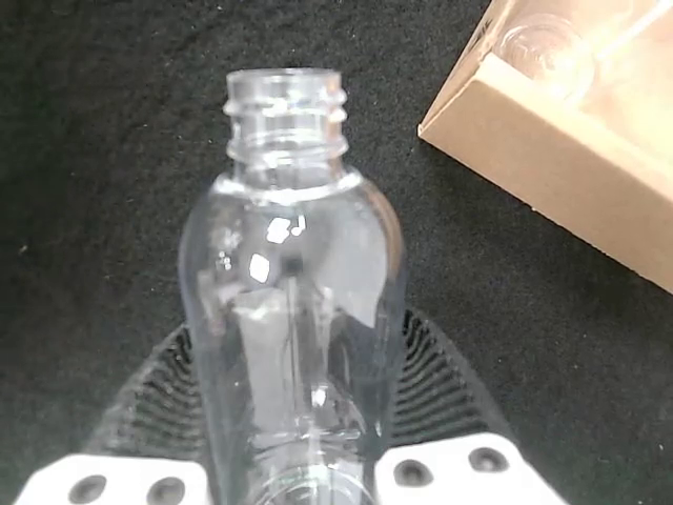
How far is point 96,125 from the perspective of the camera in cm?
16.3

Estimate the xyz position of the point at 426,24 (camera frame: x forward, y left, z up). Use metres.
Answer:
(0.180, -0.036, 0.083)

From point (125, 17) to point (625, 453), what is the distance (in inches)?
9.57

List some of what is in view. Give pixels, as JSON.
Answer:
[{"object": "clear bottle", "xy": [289, 254]}]

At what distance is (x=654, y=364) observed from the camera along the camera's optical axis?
0.606 ft

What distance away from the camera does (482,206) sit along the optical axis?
18.5 centimetres

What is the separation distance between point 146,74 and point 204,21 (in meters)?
0.028

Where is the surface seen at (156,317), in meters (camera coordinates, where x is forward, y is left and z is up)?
(0.162, 0.059, -0.024)

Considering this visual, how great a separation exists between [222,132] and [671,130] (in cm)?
17.1

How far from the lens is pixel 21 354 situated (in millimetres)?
156

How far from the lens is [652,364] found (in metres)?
0.185

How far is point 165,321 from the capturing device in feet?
0.533

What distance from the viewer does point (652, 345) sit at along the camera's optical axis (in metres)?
0.185

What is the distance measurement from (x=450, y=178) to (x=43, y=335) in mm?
153

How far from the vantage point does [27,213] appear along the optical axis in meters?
0.159
